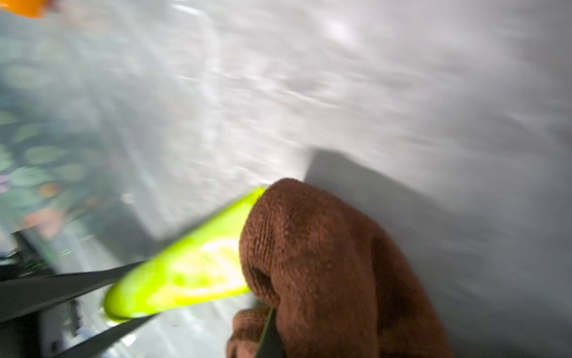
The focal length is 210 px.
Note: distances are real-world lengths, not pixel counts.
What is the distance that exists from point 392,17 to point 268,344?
0.101 meters

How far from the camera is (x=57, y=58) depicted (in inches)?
6.54

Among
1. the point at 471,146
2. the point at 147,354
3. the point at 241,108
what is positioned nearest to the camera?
the point at 471,146

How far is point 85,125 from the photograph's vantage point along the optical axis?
171mm

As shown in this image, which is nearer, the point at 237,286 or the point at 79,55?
the point at 237,286

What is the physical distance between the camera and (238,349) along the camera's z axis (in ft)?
0.387

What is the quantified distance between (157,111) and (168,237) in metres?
0.080

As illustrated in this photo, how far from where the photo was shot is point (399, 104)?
6.7 cm

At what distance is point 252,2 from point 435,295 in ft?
0.405

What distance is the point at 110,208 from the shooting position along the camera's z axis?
7.25 inches

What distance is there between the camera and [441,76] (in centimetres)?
6.0

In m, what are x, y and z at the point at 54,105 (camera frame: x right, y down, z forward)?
(-0.207, -0.061, 0.190)

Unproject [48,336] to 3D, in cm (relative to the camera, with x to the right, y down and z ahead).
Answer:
(-16.7, 10.3, 15.5)

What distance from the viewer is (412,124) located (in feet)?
0.219

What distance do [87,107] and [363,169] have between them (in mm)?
206

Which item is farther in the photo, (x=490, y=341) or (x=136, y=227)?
(x=136, y=227)

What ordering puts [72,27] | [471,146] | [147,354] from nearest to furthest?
[471,146] < [72,27] < [147,354]

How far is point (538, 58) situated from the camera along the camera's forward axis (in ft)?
0.167

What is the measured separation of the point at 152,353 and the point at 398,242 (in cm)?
26.2

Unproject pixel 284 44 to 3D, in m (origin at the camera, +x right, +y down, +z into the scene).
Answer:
(0.000, -0.048, 0.079)

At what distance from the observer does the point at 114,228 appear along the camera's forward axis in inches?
7.49

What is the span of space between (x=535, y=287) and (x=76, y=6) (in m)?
0.263

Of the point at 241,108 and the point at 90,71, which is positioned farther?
the point at 90,71
